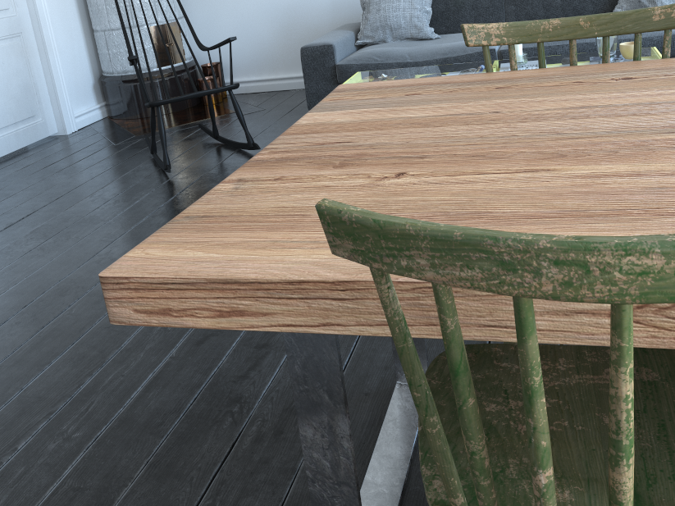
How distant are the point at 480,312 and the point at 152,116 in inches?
143

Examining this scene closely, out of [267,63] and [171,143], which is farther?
[267,63]

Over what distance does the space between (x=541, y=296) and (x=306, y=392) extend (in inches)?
24.9

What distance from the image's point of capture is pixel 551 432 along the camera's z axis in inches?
35.5

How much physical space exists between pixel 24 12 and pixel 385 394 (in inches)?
167

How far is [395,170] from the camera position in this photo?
3.37ft

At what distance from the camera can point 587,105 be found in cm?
123

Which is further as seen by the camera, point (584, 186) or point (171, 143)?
point (171, 143)

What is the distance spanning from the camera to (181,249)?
0.84m

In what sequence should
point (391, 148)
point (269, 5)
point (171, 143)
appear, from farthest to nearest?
point (269, 5) → point (171, 143) → point (391, 148)

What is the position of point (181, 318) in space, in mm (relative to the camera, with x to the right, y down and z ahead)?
(-169, 70, 788)

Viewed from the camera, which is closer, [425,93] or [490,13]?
[425,93]

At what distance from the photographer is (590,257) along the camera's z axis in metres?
0.51

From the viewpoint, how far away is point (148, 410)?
1.83 metres

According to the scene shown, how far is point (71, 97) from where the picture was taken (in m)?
5.19

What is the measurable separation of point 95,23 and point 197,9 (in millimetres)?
828

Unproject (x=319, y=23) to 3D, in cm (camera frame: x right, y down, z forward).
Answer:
(-13, -175, 536)

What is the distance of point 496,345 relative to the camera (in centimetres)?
109

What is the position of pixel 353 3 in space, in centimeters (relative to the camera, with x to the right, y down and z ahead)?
(12, -186, 523)

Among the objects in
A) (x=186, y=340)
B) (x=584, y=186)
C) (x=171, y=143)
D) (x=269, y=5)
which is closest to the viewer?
(x=584, y=186)

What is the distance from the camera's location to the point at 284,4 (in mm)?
5376

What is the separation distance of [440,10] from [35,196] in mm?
2790

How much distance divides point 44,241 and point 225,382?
156 centimetres
